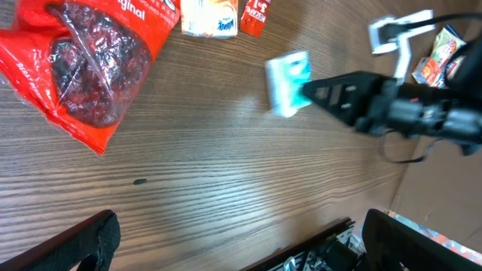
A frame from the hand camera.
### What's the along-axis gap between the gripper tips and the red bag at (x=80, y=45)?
approximately 7 centimetres

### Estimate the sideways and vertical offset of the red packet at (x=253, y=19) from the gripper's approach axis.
1 centimetre to the right, 7 centimetres up

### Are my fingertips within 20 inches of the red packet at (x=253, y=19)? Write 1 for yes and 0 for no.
1

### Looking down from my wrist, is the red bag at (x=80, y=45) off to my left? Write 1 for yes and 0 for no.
1

